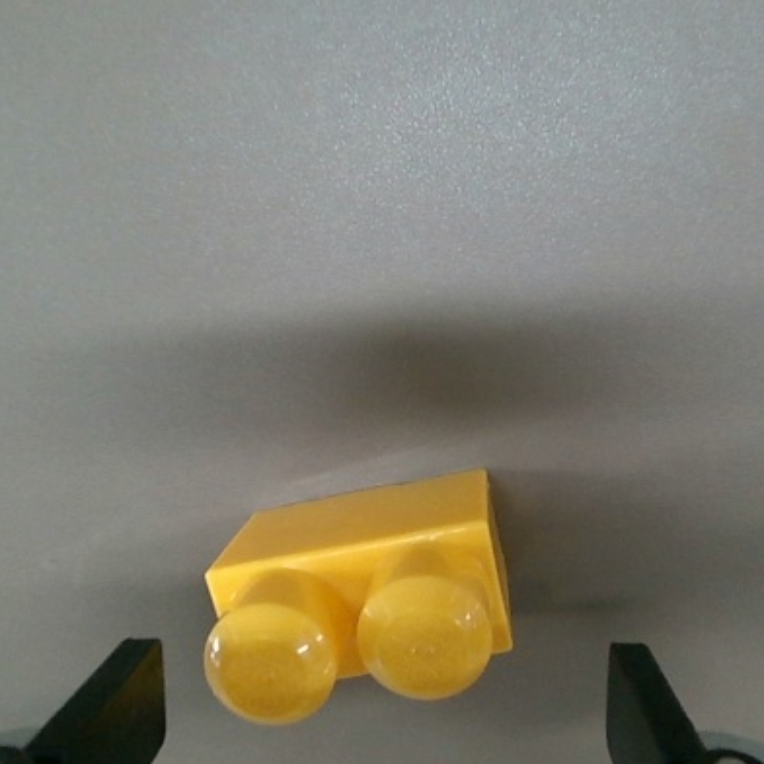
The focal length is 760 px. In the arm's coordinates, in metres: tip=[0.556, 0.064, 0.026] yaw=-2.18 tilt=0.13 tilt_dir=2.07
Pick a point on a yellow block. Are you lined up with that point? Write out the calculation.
Yellow block: at (363, 572)
Where the gripper would land: (389, 660)
Error right in the image ≈ -0.006 m
Error up in the image ≈ 0.017 m
Image right, in the arm's axes = (cos(yaw), sin(yaw)) = (cos(-2.18), sin(-2.18)) = (-0.572, -0.820)
Image up, in the arm's axes = (-sin(yaw), cos(yaw)) = (0.820, -0.572)
Move = error right × image right + error up × image up = -0.006 × (-0.572, -0.820) + 0.017 × (0.820, -0.572) = (0.017, -0.005) m
Goal = tip + move = (0.556, 0.064) + (0.017, -0.005) = (0.573, 0.059) m
Length of the move = √(0.017² + (-0.005)²) = 0.018 m
Lined up (within 0.02 m)? 0.018 < 0.02, so yes
